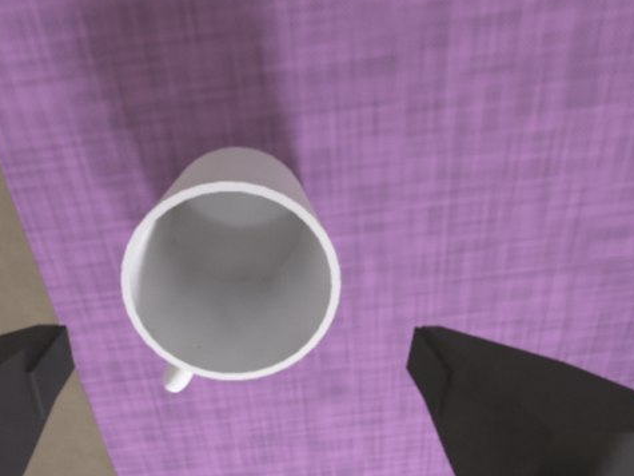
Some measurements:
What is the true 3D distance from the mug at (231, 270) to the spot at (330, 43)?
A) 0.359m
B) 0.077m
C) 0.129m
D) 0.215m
C) 0.129m
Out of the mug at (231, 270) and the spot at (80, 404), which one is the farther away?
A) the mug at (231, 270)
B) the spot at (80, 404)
B) the spot at (80, 404)
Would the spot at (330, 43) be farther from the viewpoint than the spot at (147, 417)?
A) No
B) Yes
A) No
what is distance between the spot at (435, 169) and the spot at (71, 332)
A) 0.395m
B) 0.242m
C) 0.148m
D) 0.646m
B) 0.242m
